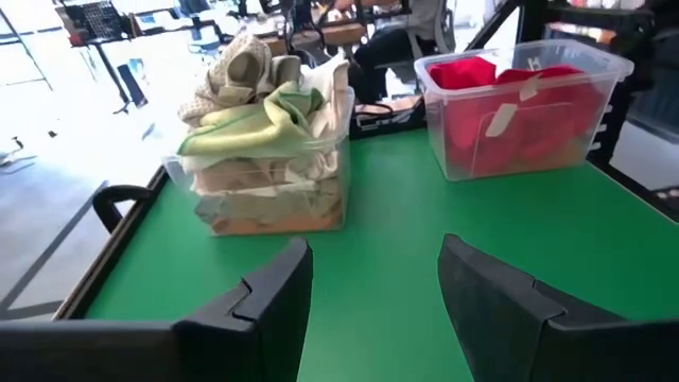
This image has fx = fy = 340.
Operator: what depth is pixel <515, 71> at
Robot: 0.563 m
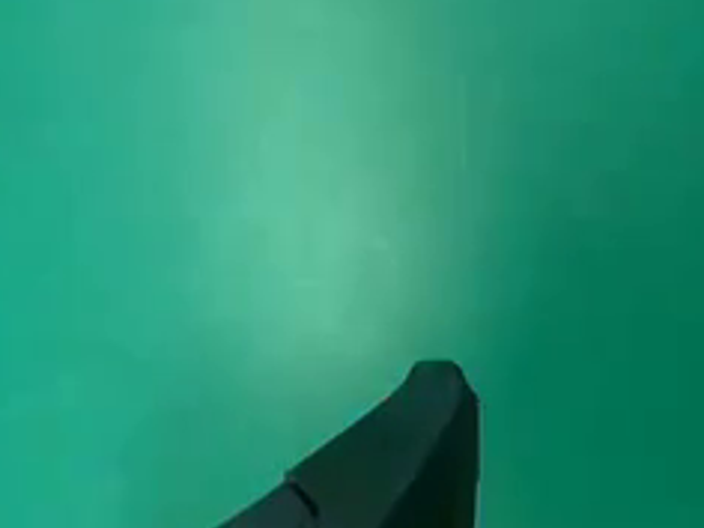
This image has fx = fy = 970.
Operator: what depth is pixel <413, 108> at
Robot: 0.146 m
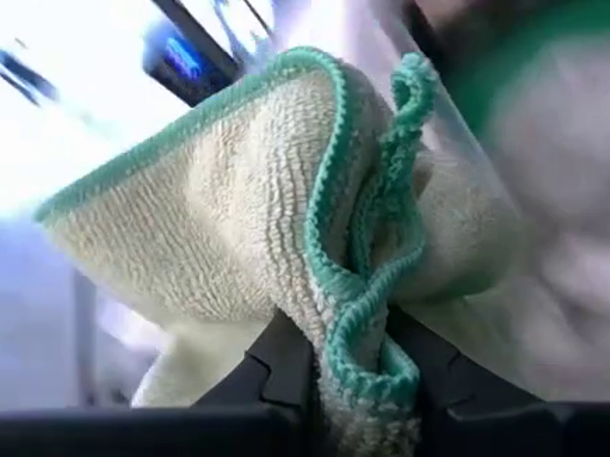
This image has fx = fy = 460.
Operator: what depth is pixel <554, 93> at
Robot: 0.343 m
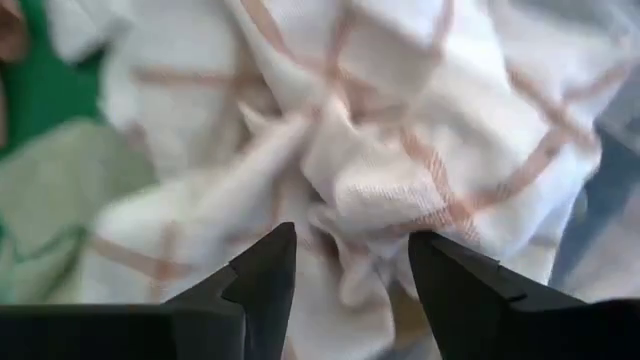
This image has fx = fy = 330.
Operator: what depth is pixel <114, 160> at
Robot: 0.243 m
